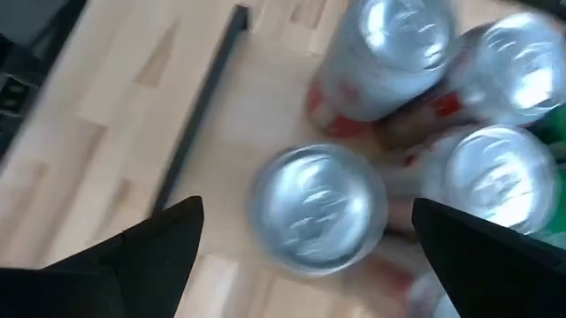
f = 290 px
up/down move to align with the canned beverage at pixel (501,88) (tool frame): Up 38mm.
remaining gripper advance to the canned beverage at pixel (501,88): 54mm.
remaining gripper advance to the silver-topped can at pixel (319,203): 15mm.
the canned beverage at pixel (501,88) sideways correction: Right 99mm.
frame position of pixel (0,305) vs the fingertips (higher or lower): Lower.
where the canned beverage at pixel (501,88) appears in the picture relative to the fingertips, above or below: Above.
